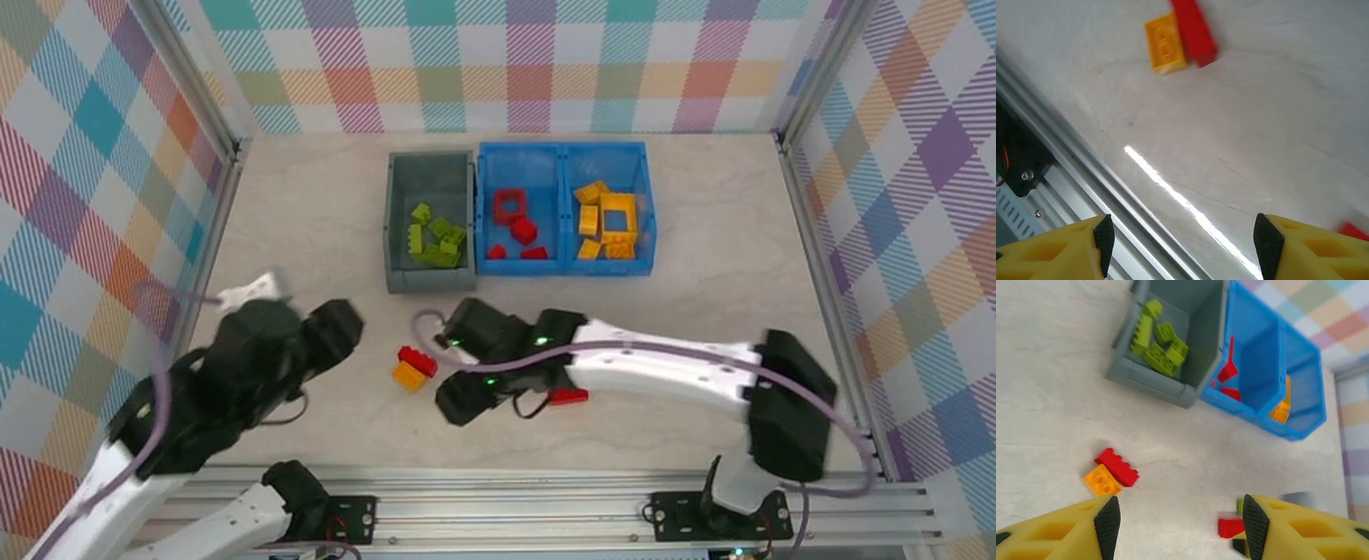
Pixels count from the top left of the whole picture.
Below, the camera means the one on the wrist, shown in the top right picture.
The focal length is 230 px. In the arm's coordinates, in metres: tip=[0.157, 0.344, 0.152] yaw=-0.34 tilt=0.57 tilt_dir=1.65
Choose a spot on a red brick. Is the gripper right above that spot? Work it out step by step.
Red brick: at (1194, 29)
Where the gripper would land: (1217, 183)
Offset right in the picture ≈ -0.013 m
Offset up in the picture ≈ 0.136 m
Picture right, in the arm's axes = (cos(yaw), sin(yaw)) = (cos(-0.34), sin(-0.34)) = (0.943, -0.333)
Picture up, in the arm's axes = (-sin(yaw), cos(yaw)) = (0.333, 0.943)
Move = offset right × picture right + offset up × picture up = -0.013 × (0.943, -0.333) + 0.136 × (0.333, 0.943) = (0.033, 0.133) m
New position = tip + move = (0.157, 0.344) + (0.033, 0.133) = (0.190, 0.477) m
Length of the move = √(0.033² + 0.133²) = 0.137 m
Lined up (within 0.02 m)? 0.137 ≥ 0.02, so no
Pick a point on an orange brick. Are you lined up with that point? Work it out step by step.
Orange brick: at (1166, 43)
Where the gripper would land: (1217, 183)
Offset right in the picture ≈ -0.041 m
Offset up in the picture ≈ 0.132 m
Picture right, in the arm's axes = (cos(yaw), sin(yaw)) = (cos(-0.34), sin(-0.34)) = (0.943, -0.333)
Picture up, in the arm's axes = (-sin(yaw), cos(yaw)) = (0.333, 0.943)
Move = offset right × picture right + offset up × picture up = -0.041 × (0.943, -0.333) + 0.132 × (0.333, 0.943) = (0.005, 0.138) m
New position = tip + move = (0.157, 0.344) + (0.005, 0.138) = (0.162, 0.482) m
Length of the move = √(0.005² + 0.138²) = 0.138 m
Lined up (within 0.02 m)? 0.138 ≥ 0.02, so no
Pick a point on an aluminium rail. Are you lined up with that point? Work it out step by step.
Aluminium rail: at (1072, 169)
Where the gripper would land: (1217, 183)
Offset right in the picture ≈ -0.172 m
Offset up in the picture ≈ 0.012 m
Picture right, in the arm's axes = (cos(yaw), sin(yaw)) = (cos(-0.34), sin(-0.34)) = (0.943, -0.333)
Picture up, in the arm's axes = (-sin(yaw), cos(yaw)) = (0.333, 0.943)
Move = offset right × picture right + offset up × picture up = -0.172 × (0.943, -0.333) + 0.012 × (0.333, 0.943) = (-0.158, 0.069) m
New position = tip + move = (0.157, 0.344) + (-0.158, 0.069) = (-0.001, 0.413) m
Length of the move = √((-0.158)² + 0.069²) = 0.172 m
Lined up (within 0.02 m)? 0.172 ≥ 0.02, so no
